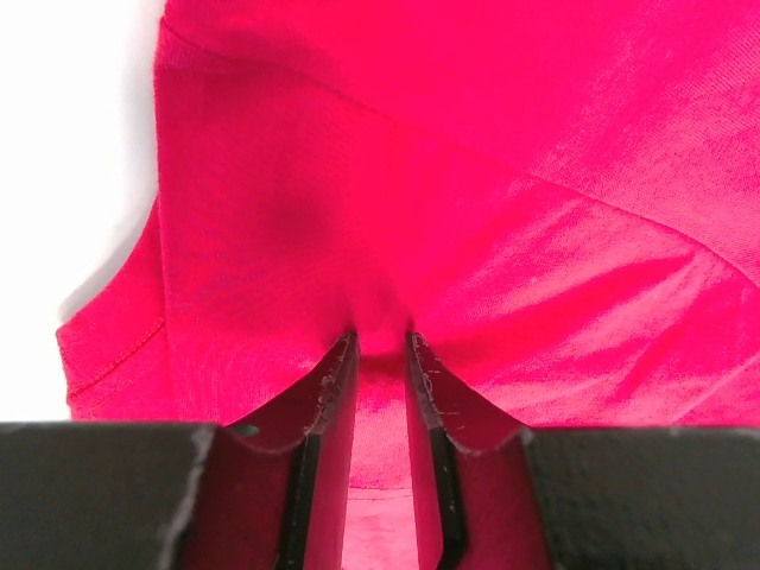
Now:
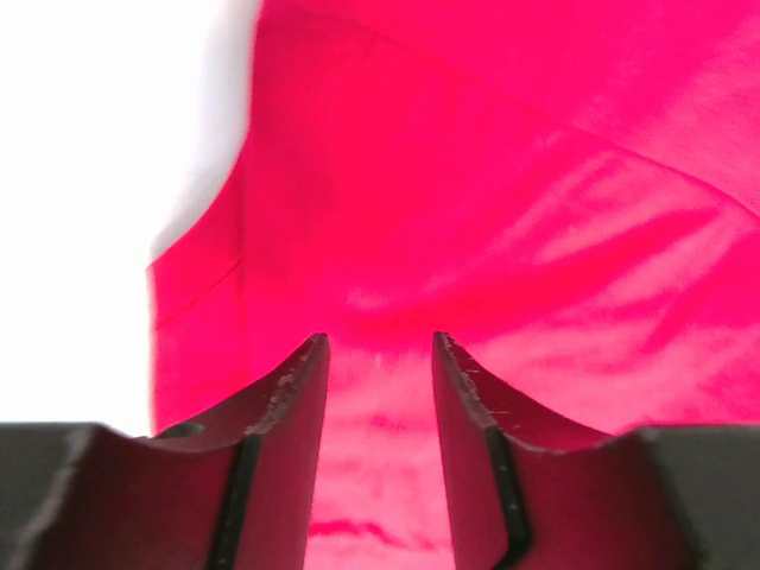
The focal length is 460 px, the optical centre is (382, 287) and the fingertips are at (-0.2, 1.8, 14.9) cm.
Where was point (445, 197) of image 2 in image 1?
[397, 251]
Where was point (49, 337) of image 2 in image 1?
out of view
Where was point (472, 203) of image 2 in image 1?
[425, 257]
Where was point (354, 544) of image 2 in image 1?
out of view
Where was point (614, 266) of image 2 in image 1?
[578, 316]
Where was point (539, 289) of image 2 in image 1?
[499, 342]
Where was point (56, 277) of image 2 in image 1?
out of view
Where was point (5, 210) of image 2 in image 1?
out of view
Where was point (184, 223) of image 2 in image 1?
[98, 283]
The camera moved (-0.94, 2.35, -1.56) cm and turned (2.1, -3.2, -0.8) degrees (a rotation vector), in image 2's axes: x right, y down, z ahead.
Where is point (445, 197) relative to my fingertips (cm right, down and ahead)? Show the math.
Match in image 1: (397, 251)
Lens distortion: small
Corrected for the turn = (397, 251) rotated by (-2.1, 3.2, 0.8) degrees = (423, 268)
Shift in y = 268 - 197 = 71 px
Pixels from centre = 268 - 287 = -19 px
Depth = (focal length * move down - pixels from centre * move ahead) / shift = (460 * 2.35 - (-19) * (-1.56)) / 71 = (1081 - 29.64) / 71 = 1051.36 / 71 = 14.8 cm
Right of the camera = (x - centre x) * depth / focal length = (445 - 382) * 14.8 / 460 = 2.0 cm
Down from the camera = (y - centre y) * depth / focal length = (197 - 287) * 14.8 / 460 = -2.9 cm
Offset = (right, down, depth) - fingertips = (2.0, -2.9, 14.8) - (-0.2, 1.8, 14.9) = (2.2, -4.7, -0.1) cm
If I closed now, would that point be between the fingertips? no
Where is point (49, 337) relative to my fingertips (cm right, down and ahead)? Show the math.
Match in image 1: out of view, so can't triangulate
Depth ~ 16.8 cm
Right of the camera ~ -12.3 cm
Down from the camera ~ 1.9 cm
Offset = (right, down, depth) - fingertips = (-12.3, 1.9, 16.8) - (-0.2, 1.8, 14.9) = (-12.1, 0.1, 1.9) cm
If I closed now, would that point be between the fingertips? no
